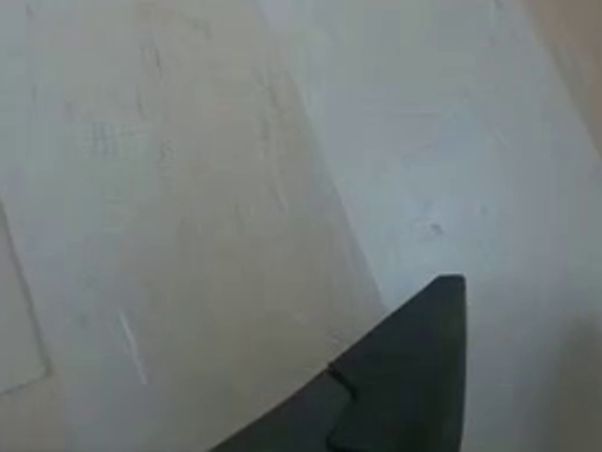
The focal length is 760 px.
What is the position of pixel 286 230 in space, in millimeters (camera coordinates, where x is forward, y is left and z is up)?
(117, 2, -1)

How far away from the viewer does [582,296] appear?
4.52 inches

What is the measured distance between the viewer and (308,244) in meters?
0.116

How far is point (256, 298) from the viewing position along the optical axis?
0.374ft

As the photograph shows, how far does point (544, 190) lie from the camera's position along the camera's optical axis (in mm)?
119

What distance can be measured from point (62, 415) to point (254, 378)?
0.95 inches

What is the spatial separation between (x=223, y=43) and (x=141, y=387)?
0.173 ft

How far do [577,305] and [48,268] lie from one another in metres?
0.077

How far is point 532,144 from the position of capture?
12.1cm

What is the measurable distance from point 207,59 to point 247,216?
0.026 m

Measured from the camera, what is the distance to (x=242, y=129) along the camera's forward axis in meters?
0.121

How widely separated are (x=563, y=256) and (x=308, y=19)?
57mm

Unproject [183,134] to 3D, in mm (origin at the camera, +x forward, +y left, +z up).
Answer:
(120, 17, 14)

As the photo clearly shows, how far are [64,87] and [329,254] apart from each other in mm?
46

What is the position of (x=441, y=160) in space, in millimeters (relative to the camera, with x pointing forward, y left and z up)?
(120, -22, 10)

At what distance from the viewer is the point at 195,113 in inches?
4.77

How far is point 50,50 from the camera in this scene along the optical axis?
4.84 inches

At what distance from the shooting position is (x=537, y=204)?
119 mm
